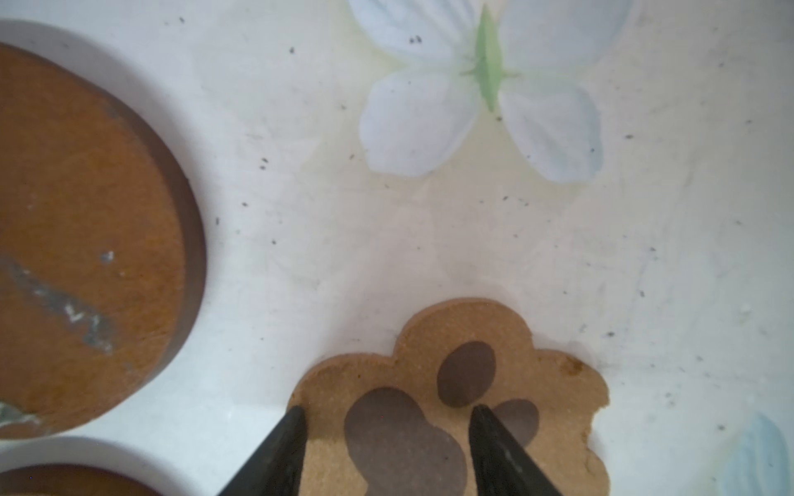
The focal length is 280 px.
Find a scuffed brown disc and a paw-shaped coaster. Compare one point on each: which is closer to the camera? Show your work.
Scuffed brown disc: at (103, 257), depth ≈ 8.2 cm
Paw-shaped coaster: at (387, 407), depth ≈ 10.3 cm
Depths: 8.2 < 10.3
Closer to the camera: scuffed brown disc
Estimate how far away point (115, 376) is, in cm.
8.7
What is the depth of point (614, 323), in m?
0.109
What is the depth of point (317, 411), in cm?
10.1
